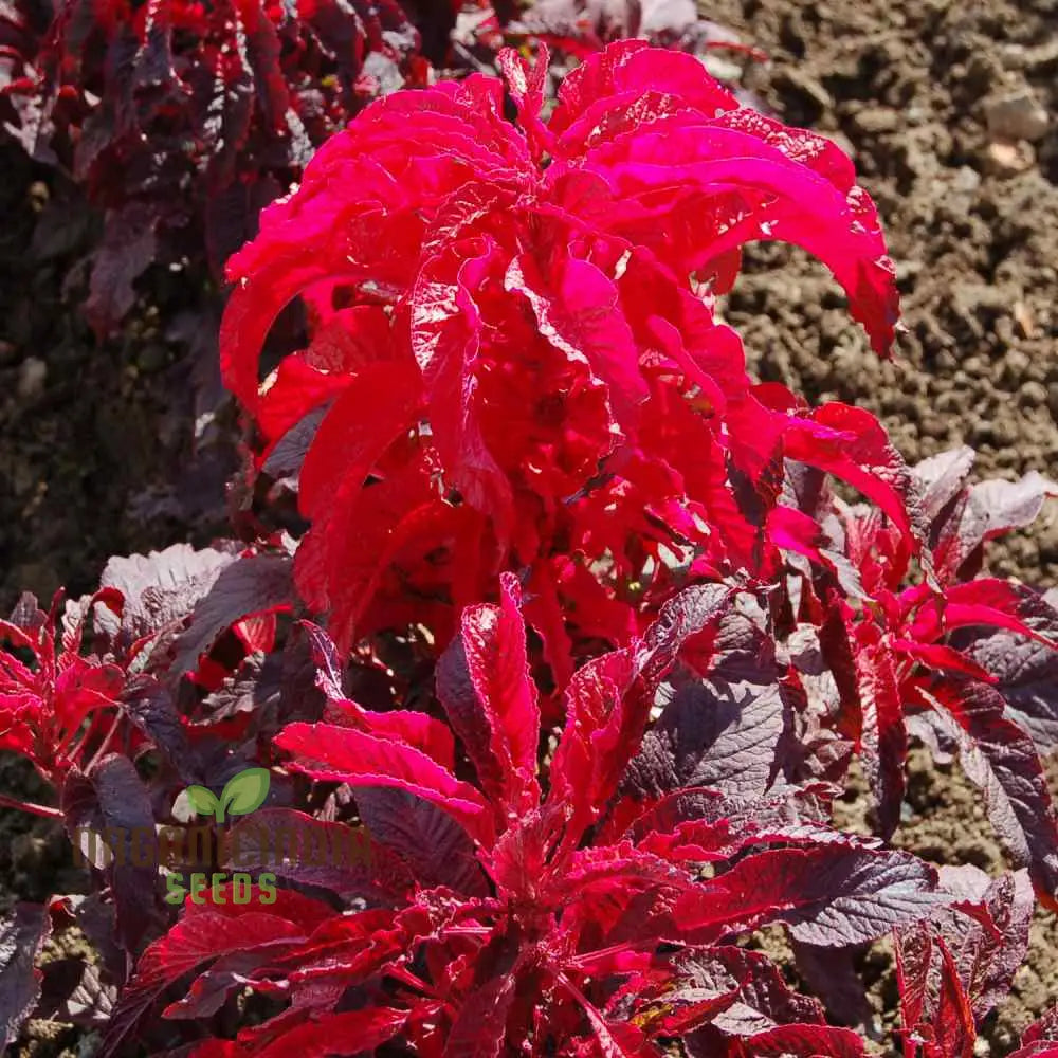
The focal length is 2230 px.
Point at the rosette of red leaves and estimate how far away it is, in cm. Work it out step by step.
Position in the image: (549, 348)
Opposite edges: (269, 470), (872, 205)
Span in pixels = sqrt((872 - 269)^2 + (470 - 205)^2) = 659 px
Real span: about 35.2 cm
Depth = focal length * real span / span in pixels = 2230 * 35.2 / 659 = 119.1 cm
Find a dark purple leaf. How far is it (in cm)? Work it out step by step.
Position in the image: (117, 840)
Opposite edges: (98, 764), (145, 940)
Span in pixels = sqrt((145 - 98)^2 + (940 - 764)^2) = 182 px
Real span: about 10.3 cm
Depth = focal length * real span / span in pixels = 2230 * 10.3 / 182 = 126.2 cm
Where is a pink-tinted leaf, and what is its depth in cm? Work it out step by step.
Position in the image: (494, 698)
Opposite edges: (505, 573), (509, 810)
Span in pixels = sqrt((509 - 505)^2 + (810 - 573)^2) = 237 px
Real span: about 12.2 cm
Depth = focal length * real span / span in pixels = 2230 * 12.2 / 237 = 114.8 cm
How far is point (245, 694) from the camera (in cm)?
136.6
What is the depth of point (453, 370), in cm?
109.0
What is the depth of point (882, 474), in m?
1.250
